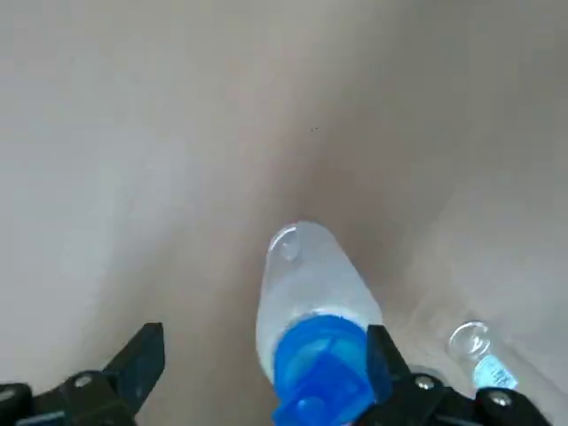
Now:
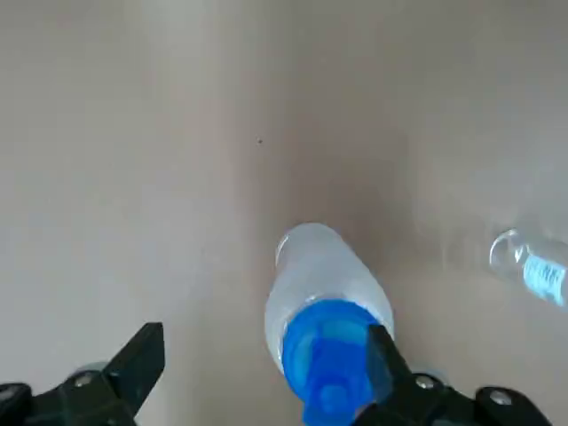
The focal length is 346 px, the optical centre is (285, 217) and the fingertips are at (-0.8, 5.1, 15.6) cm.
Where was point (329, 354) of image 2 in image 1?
[322, 369]
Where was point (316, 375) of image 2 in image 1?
[303, 385]
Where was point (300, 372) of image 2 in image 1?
[293, 378]
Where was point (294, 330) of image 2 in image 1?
[291, 339]
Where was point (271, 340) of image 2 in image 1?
[263, 343]
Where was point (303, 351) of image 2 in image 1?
[298, 361]
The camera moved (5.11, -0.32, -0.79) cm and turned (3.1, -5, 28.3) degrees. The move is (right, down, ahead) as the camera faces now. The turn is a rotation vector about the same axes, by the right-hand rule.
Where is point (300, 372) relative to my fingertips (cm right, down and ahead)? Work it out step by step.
Match in image 1: (293, 378)
Lens distortion: small
With the camera's turn undone = (293, 378) rotated by (-3.1, 5, -28.3) degrees = (406, 372)
Parallax in x = 406 - 300 = 106 px
Pixels from centre = 406 - 285 = 121 px
Depth = (focal length * move right - pixels from centre * move ahead) / parallax = (346 * 5.11 - 121 * (-0.79)) / 106 = (1768.06 - (-95.59)) / 106 = 1863.65 / 106 = 17.6 cm
Right of the camera = (x - centre x) * depth / focal length = (300 - 285) * 17.6 / 346 = 0.8 cm
Down from the camera = (y - centre y) * depth / focal length = (372 - 217) * 17.6 / 346 = 7.9 cm
Offset = (right, down, depth) - fingertips = (0.8, 7.9, 17.6) - (-0.8, 5.1, 15.6) = (1.6, 2.8, 2.0) cm
Is that point where the fingertips would close? no
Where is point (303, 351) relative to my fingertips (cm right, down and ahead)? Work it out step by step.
Match in image 1: (298, 361)
Lens distortion: small
With the camera's turn undone = (298, 361) rotated by (-3.1, 5, -28.3) degrees = (402, 353)
Parallax in x = 402 - 303 = 99 px
Pixels from centre = 402 - 285 = 117 px
Depth = (focal length * move right - pixels from centre * move ahead) / parallax = (346 * 5.11 - 117 * (-0.79)) / 99 = (1768.06 - (-92.43)) / 99 = 1860.49 / 99 = 18.8 cm
Right of the camera = (x - centre x) * depth / focal length = (303 - 285) * 18.8 / 346 = 1.0 cm
Down from the camera = (y - centre y) * depth / focal length = (351 - 217) * 18.8 / 346 = 7.3 cm
Offset = (right, down, depth) - fingertips = (1.0, 7.3, 18.8) - (-0.8, 5.1, 15.6) = (1.8, 2.2, 3.2) cm
Is that point where the fingertips would close? no
